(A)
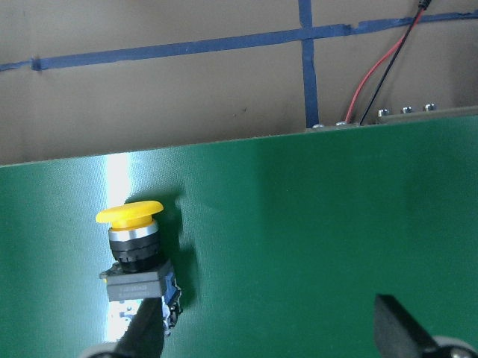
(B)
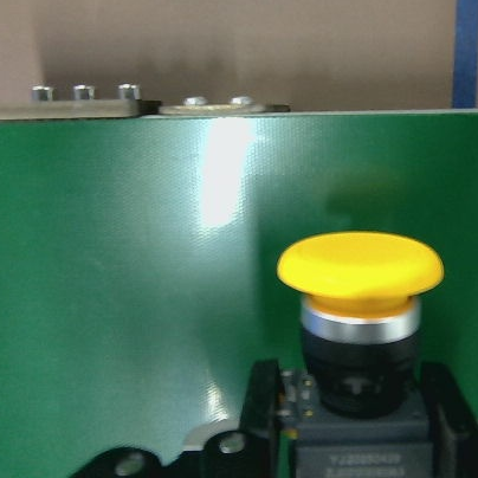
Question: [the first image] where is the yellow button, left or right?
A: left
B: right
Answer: A

